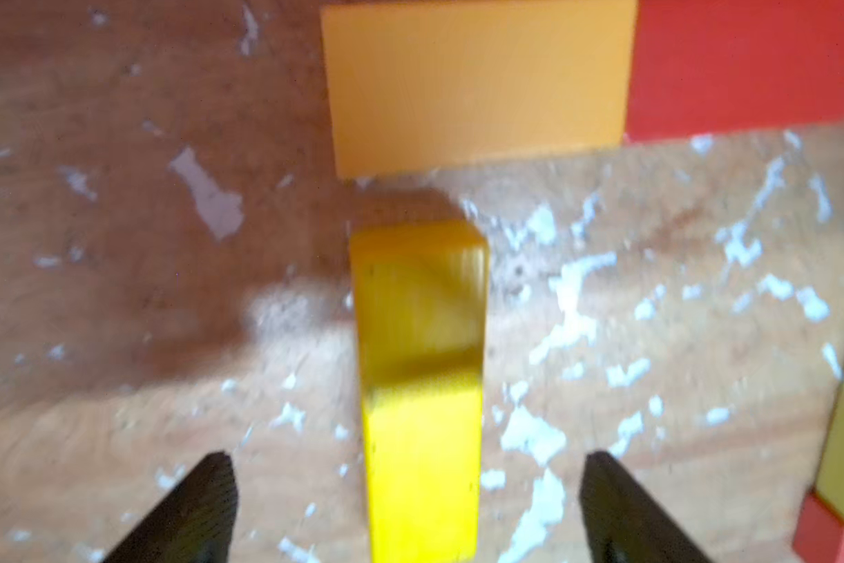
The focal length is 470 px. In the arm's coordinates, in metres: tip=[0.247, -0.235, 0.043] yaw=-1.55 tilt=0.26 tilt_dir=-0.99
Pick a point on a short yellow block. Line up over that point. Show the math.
Short yellow block: pixel (418, 400)
Where the gripper would land: (390, 423)
Gap right in the picture ≈ 0.006 m
Gap up in the picture ≈ 0.006 m
Picture right, in the arm's axes = (cos(yaw), sin(yaw)) = (cos(-1.55), sin(-1.55)) = (0.021, -1.000)
Picture up, in the arm's axes = (-sin(yaw), cos(yaw)) = (1.000, 0.021)
Move = gap right * picture right + gap up * picture up = 0.006 * (0.021, -1.000) + 0.006 * (1.000, 0.021) = (0.006, -0.006) m
Goal = tip + move = (0.247, -0.235) + (0.006, -0.006) = (0.253, -0.241) m
Distance to move = sqrt(0.006^2 + (-0.006)^2) = 0.008 m
Lined up already (within 0.02 m)? 0.008 < 0.02, so yes
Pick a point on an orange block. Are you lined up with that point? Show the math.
Orange block: pixel (479, 80)
Where the gripper would land: (390, 423)
Gap right in the picture ≈ 0.019 m
Gap up in the picture ≈ 0.073 m
Picture right, in the arm's axes = (cos(yaw), sin(yaw)) = (cos(-1.55), sin(-1.55)) = (0.021, -1.000)
Picture up, in the arm's axes = (-sin(yaw), cos(yaw)) = (1.000, 0.021)
Move = gap right * picture right + gap up * picture up = 0.019 * (0.021, -1.000) + 0.073 * (1.000, 0.021) = (0.073, -0.017) m
Goal = tip + move = (0.247, -0.235) + (0.073, -0.017) = (0.320, -0.252) m
Distance to move = sqrt(0.073^2 + (-0.017)^2) = 0.075 m
Lined up (within 0.02 m)? 0.075 >= 0.02, so no
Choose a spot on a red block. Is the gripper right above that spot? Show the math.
Red block: pixel (745, 60)
Where the gripper would land: (390, 423)
Gap right in the picture ≈ 0.077 m
Gap up in the picture ≈ 0.075 m
Picture right, in the arm's axes = (cos(yaw), sin(yaw)) = (cos(-1.55), sin(-1.55)) = (0.021, -1.000)
Picture up, in the arm's axes = (-sin(yaw), cos(yaw)) = (1.000, 0.021)
Move = gap right * picture right + gap up * picture up = 0.077 * (0.021, -1.000) + 0.075 * (1.000, 0.021) = (0.077, -0.075) m
Goal = tip + move = (0.247, -0.235) + (0.077, -0.075) = (0.324, -0.310) m
Distance to move = sqrt(0.077^2 + (-0.075)^2) = 0.107 m
Lined up (within 0.02 m)? 0.107 >= 0.02, so no
